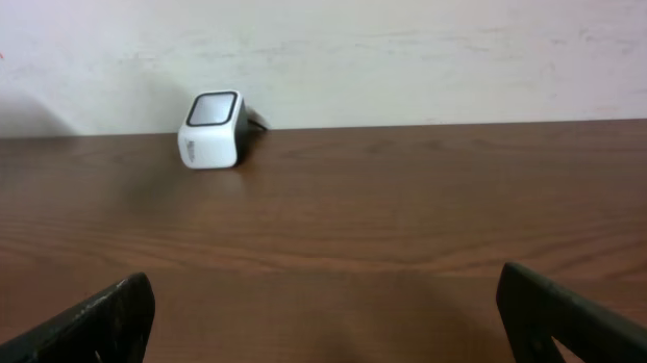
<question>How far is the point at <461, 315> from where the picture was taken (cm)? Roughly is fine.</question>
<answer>27</answer>
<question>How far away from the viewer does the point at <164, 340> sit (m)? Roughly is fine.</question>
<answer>0.27</answer>
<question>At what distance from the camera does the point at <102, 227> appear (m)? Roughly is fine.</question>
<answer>0.41</answer>
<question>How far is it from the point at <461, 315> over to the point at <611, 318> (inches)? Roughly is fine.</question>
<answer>9</answer>
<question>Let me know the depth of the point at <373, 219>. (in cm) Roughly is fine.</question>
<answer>38</answer>
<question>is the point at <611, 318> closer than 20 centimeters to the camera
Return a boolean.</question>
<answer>true</answer>
